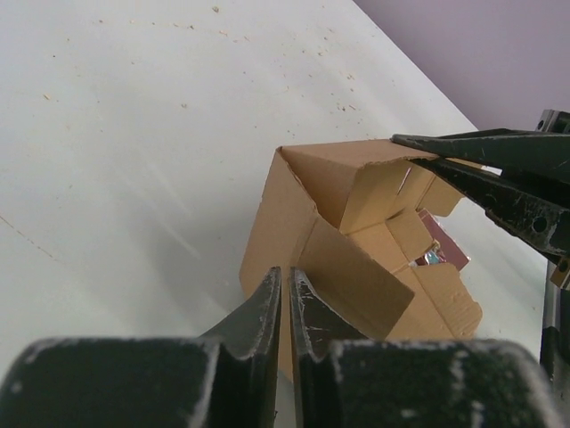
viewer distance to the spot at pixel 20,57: 23.0 cm
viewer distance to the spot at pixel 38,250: 18.0 cm
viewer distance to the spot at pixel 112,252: 19.7 cm
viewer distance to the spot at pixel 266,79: 36.0 cm
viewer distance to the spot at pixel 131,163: 23.1 cm
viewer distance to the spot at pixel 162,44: 30.6 cm
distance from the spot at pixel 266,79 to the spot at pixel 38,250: 26.6 cm
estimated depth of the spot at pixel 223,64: 33.6 cm
